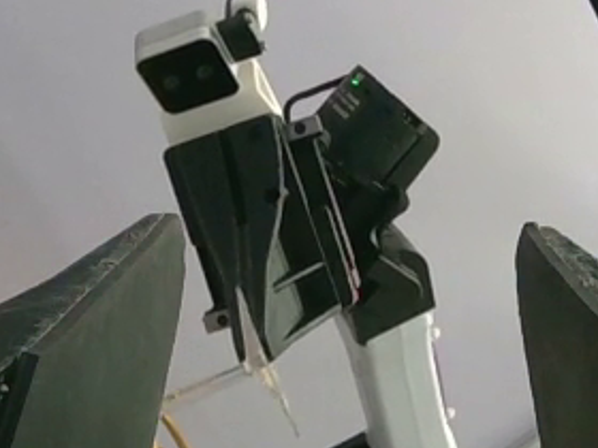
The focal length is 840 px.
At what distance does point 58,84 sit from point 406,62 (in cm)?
38.3

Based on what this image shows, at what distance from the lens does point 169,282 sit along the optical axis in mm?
143

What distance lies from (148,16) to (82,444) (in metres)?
0.837

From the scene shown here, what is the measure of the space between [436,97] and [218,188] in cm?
61.5

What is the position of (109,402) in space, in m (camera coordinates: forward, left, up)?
(0.110, 0.024, -0.022)

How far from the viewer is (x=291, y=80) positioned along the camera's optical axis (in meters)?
0.931

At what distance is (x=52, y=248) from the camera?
0.926 meters

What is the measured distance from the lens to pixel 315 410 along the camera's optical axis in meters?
1.015

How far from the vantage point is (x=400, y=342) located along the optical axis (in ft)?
1.865

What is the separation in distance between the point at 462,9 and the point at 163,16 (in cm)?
34.0

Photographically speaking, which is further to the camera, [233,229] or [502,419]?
[502,419]

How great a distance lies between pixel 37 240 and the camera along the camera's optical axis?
92.1cm

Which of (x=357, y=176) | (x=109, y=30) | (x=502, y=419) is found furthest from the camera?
(x=502, y=419)

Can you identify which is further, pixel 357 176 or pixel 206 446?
pixel 206 446

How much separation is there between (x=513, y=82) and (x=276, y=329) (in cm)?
70.8

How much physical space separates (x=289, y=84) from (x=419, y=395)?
0.438 m

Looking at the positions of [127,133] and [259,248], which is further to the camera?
[127,133]

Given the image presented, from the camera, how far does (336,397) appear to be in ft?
3.334

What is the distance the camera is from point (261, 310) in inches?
13.67

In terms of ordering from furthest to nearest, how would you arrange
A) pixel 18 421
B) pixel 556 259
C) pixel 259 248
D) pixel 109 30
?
1. pixel 109 30
2. pixel 259 248
3. pixel 556 259
4. pixel 18 421

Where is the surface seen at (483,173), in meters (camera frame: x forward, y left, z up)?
(0.995, -0.222, 0.061)

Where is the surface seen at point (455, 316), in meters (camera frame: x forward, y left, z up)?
(1.029, -0.192, -0.112)

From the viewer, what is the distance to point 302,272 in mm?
397
